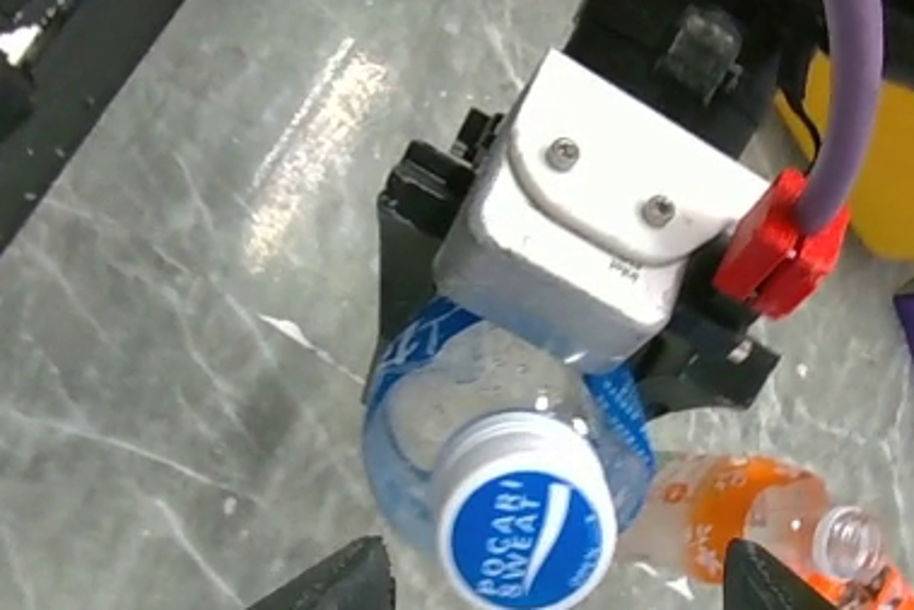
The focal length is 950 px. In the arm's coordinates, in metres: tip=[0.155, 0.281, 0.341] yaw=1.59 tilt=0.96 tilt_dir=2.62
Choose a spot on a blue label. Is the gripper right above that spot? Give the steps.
Blue label: at (529, 541)
Where the gripper would land: (534, 556)
Error right in the image ≈ -0.001 m
Error up in the image ≈ 0.003 m
Image right, in the arm's axes = (cos(yaw), sin(yaw)) = (cos(1.59), sin(1.59)) = (-0.019, 1.000)
Image up, in the arm's axes = (-sin(yaw), cos(yaw)) = (-1.000, -0.019)
Move = error right × image right + error up × image up = -0.001 × (-0.019, 1.000) + 0.003 × (-1.000, -0.019) = (-0.003, -0.001) m
New position = tip + move = (0.155, 0.281) + (-0.003, -0.001) = (0.152, 0.280) m
Length of the move = √((-0.003)² + (-0.001)²) = 0.003 m
Lined up (within 0.02 m)? 0.003 < 0.02, so yes
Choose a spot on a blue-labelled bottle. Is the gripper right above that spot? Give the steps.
Blue-labelled bottle: at (507, 456)
Where the gripper would land: (534, 556)
Error right in the image ≈ -0.005 m
Error up in the image ≈ 0.016 m
Image right, in the arm's axes = (cos(yaw), sin(yaw)) = (cos(1.59), sin(1.59)) = (-0.019, 1.000)
Image up, in the arm's axes = (-sin(yaw), cos(yaw)) = (-1.000, -0.019)
Move = error right × image right + error up × image up = -0.005 × (-0.019, 1.000) + 0.016 × (-1.000, -0.019) = (-0.016, -0.005) m
New position = tip + move = (0.155, 0.281) + (-0.016, -0.005) = (0.139, 0.276) m
Length of the move = √((-0.016)² + (-0.005)²) = 0.017 m
Lined up (within 0.02 m)? 0.017 < 0.02, so yes
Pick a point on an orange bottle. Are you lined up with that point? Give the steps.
Orange bottle: at (710, 500)
Where the gripper would land: (534, 556)
Error right in the image ≈ 0.197 m
Error up in the image ≈ -0.030 m (measured parallel to the ground, though from here the point appears above the landing spot)
Image right, in the arm's axes = (cos(yaw), sin(yaw)) = (cos(1.59), sin(1.59)) = (-0.019, 1.000)
Image up, in the arm's axes = (-sin(yaw), cos(yaw)) = (-1.000, -0.019)
Move = error right × image right + error up × image up = 0.197 × (-0.019, 1.000) + (-0.030) × (-1.000, -0.019) = (0.026, 0.198) m
New position = tip + move = (0.155, 0.281) + (0.026, 0.198) = (0.181, 0.479) m
Length of the move = √(0.026² + 0.198²) = 0.200 m
Lined up (within 0.02 m)? 0.200 ≥ 0.02, so no
